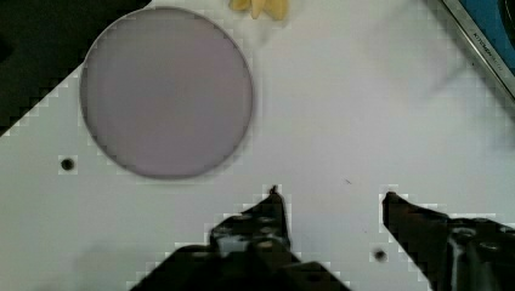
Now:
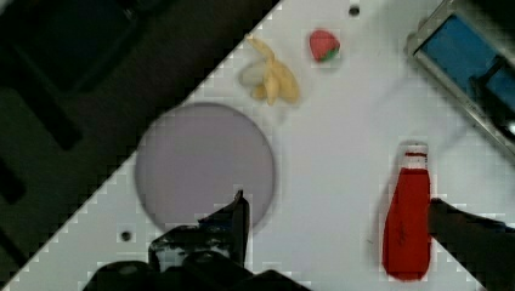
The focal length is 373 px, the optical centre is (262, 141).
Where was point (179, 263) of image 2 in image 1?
on the gripper
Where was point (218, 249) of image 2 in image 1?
on the gripper
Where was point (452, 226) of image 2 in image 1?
on the gripper
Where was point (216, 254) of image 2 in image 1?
on the gripper
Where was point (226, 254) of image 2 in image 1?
on the gripper
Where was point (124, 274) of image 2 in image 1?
on the gripper
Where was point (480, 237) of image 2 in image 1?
on the gripper
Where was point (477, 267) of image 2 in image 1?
on the gripper
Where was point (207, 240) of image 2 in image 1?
on the gripper
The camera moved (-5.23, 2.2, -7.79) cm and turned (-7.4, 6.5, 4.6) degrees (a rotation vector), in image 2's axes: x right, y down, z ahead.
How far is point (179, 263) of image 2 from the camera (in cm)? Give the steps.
In image 1: it moves with the camera, so can't triangulate
Depth by eye ≈ 10.5 cm
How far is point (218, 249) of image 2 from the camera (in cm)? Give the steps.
In image 1: it moves with the camera, so can't triangulate
Depth by eye ≈ 10.9 cm
